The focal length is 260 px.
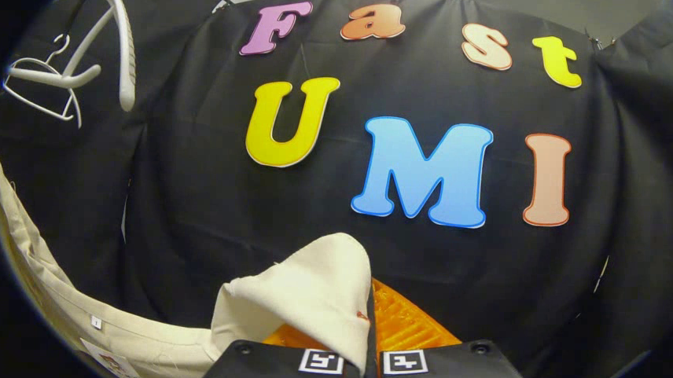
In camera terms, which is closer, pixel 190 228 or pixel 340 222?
pixel 340 222

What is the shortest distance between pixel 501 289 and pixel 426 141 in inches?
19.82

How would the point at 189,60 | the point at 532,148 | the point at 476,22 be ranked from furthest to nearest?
the point at 189,60, the point at 476,22, the point at 532,148

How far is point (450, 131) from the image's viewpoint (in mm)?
582

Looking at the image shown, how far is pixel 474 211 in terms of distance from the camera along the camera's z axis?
0.550 meters

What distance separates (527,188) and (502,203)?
9.1 cm

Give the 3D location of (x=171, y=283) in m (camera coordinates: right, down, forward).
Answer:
(-0.641, 0.417, 0.747)

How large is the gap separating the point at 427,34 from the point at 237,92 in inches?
26.58

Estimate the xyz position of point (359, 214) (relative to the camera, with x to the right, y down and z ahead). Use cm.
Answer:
(5.7, 7.2, 62.4)

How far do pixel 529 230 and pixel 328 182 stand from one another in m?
0.559

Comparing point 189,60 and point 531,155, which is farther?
point 189,60

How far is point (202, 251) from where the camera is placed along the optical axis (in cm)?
71.6

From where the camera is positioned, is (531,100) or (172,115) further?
(172,115)

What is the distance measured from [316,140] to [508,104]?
56.1 cm

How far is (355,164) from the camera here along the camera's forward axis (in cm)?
63.8

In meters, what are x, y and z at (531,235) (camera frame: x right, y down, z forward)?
(0.501, 0.150, 0.502)

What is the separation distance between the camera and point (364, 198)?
625 millimetres

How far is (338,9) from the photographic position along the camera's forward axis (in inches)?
28.28

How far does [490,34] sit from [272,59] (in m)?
0.769

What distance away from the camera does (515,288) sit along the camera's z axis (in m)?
0.503

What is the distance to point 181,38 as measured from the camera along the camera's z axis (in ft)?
2.503

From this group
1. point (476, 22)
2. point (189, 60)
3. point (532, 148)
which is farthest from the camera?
point (189, 60)

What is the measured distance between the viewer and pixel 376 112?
639 millimetres
